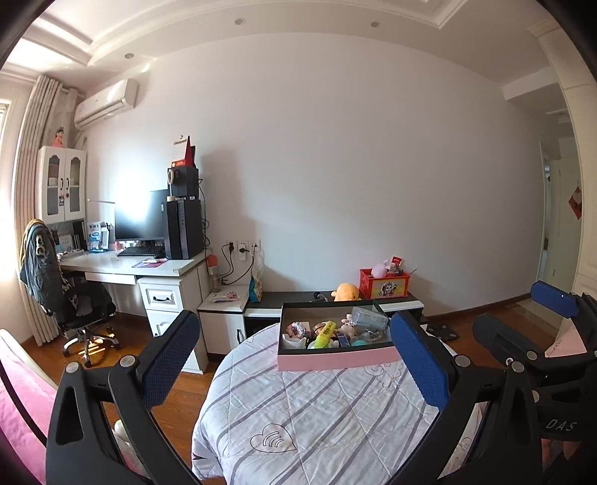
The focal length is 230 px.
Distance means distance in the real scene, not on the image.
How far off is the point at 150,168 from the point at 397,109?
6.830 ft

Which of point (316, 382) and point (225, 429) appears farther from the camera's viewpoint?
point (316, 382)

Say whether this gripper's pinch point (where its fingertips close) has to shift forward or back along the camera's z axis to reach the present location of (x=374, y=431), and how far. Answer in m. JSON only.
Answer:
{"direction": "forward", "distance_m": 0.131}

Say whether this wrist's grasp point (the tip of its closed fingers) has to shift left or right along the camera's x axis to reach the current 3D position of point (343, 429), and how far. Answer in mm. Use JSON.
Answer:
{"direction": "right", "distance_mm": 82}

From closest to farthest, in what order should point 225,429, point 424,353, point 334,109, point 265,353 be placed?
point 424,353
point 225,429
point 265,353
point 334,109

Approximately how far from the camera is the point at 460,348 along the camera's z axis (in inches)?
51.86

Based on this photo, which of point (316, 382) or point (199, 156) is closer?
point (316, 382)

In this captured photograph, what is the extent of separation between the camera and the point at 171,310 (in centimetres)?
115.0

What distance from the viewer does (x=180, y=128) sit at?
1504 mm

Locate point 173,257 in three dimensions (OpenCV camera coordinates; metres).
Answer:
(-0.751, 0.076, 1.304)

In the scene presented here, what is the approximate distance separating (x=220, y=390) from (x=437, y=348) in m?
0.43

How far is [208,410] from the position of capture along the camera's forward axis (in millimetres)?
315

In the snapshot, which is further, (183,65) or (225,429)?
(183,65)

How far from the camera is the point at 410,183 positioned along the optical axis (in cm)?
159.5

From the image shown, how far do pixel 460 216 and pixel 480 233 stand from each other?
34.2cm

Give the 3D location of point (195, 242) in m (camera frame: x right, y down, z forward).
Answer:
(-0.647, -0.018, 1.435)

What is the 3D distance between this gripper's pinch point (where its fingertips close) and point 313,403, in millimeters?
333

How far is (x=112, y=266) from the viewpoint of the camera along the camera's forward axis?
3.774 ft

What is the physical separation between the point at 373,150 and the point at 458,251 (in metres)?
1.18

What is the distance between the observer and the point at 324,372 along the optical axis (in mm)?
434

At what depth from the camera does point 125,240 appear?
1465 millimetres

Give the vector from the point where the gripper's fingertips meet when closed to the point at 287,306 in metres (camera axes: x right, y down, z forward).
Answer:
(-0.016, 0.146, 0.532)

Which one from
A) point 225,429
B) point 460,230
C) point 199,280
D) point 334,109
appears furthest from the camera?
point 460,230

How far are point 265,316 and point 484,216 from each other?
216.3 cm

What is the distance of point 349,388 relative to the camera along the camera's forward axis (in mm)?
376

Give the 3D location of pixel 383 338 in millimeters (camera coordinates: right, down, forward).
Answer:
(237, 243, 531)

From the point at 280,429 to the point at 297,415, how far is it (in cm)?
4.3
